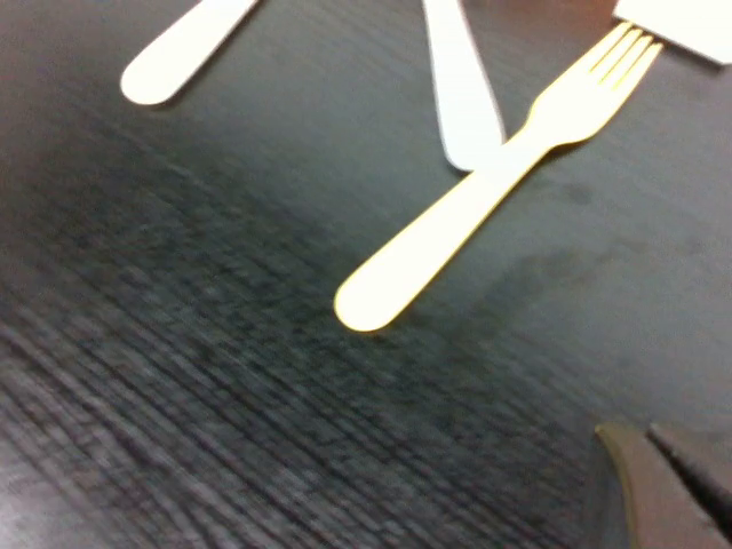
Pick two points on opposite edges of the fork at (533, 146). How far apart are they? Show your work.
Actual size ~ 18.4 cm
Edge pixels: (345, 325), (649, 36)
Size in pixels = sqrt((649 - 345)**2 + (325 - 36)**2) = 419 px
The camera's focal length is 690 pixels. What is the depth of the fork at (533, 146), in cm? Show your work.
Distance from the camera = focal length * actual size / size in pixels = 690 * 18.4 / 419 = 30.3 cm
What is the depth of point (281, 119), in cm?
30.6
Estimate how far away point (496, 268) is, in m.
0.280
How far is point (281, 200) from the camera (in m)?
0.294
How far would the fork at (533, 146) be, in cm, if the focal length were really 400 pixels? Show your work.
Distance from the camera = focal length * actual size / size in pixels = 400 * 18.4 / 419 = 17.6 cm
